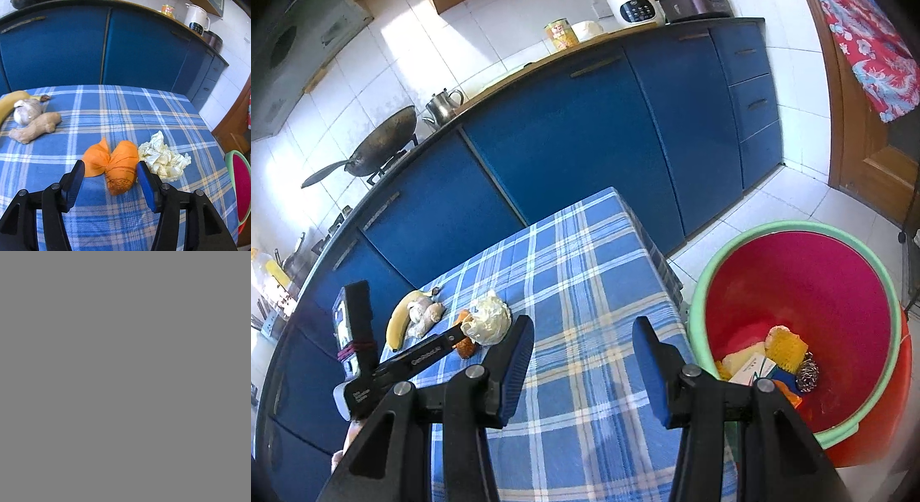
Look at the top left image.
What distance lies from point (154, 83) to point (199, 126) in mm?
432

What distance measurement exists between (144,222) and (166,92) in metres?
0.304

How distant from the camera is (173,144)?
7.35 inches

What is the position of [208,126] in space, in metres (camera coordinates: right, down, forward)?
(1.021, -0.003, 1.202)

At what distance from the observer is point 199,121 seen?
0.257 m

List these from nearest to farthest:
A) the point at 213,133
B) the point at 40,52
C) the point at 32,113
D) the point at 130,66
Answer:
the point at 32,113, the point at 40,52, the point at 130,66, the point at 213,133

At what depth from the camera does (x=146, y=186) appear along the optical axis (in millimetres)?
83

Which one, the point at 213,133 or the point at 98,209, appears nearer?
the point at 98,209

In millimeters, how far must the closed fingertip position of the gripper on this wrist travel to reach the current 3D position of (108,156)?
8

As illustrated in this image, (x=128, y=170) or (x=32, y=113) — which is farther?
(x=32, y=113)

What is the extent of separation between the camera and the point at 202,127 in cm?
24.3

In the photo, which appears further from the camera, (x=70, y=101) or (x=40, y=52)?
(x=40, y=52)

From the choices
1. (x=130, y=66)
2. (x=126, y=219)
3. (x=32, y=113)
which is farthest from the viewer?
(x=130, y=66)

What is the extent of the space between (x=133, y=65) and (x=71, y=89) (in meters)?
0.338

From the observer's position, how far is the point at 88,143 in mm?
158

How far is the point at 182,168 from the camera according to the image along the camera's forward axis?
0.118m

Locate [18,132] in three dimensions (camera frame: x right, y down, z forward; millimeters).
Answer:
(-155, 8, 122)

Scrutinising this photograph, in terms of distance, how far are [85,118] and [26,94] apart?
0.143m

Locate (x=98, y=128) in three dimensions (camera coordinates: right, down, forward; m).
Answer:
(-0.041, 0.004, 0.177)

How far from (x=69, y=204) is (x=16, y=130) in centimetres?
14.9

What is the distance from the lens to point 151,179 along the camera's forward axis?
0.086m

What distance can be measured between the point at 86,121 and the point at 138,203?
0.459ft

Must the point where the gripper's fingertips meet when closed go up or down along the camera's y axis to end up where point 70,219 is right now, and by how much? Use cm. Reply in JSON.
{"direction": "down", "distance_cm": 5.9}

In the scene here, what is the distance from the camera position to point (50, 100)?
19.9cm

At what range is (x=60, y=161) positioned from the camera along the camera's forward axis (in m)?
0.130

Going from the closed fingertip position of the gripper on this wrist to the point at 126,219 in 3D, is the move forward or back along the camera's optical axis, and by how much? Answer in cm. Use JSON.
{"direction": "back", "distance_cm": 2.5}

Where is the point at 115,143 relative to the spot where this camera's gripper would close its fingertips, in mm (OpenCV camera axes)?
(1, -16, 39)
